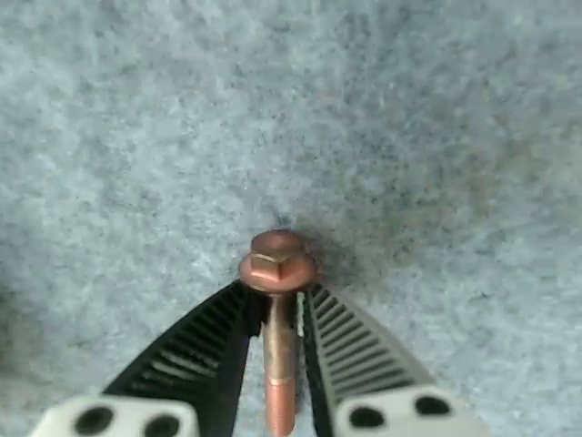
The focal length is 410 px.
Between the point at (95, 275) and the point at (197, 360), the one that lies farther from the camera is the point at (95, 275).
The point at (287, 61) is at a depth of 3.8 inches.
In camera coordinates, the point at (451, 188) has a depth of 4.2 inches.
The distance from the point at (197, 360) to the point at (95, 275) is 1.9 inches.
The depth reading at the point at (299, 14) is 3.6 inches.
